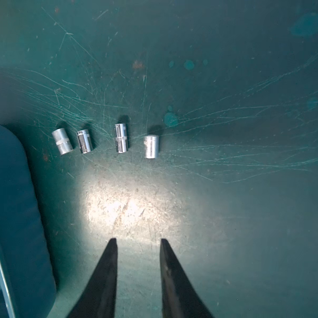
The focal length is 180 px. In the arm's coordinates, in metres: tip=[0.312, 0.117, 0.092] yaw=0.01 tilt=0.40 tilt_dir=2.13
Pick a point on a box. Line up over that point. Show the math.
Box: pixel (3, 179)
Going straight down, the gripper lands at: (152, 198)
Gap right in the image ≈ -0.127 m
Gap up in the image ≈ 0.020 m
Image right, in the arm's axes = (cos(yaw), sin(yaw)) = (cos(0.01), sin(0.01)) = (1.000, 0.010)
Image up, in the arm's axes = (-sin(yaw), cos(yaw)) = (-0.010, 1.000)
Move = gap right * image right + gap up * image up = -0.127 * (1.000, 0.010) + 0.020 * (-0.010, 1.000) = (-0.127, 0.019) m
Goal = tip + move = (0.312, 0.117) + (-0.127, 0.019) = (0.185, 0.136) m
Length of the move = sqrt((-0.127)^2 + 0.019^2) = 0.128 m
Lined up already (within 0.02 m)? 0.128 >= 0.02, so no
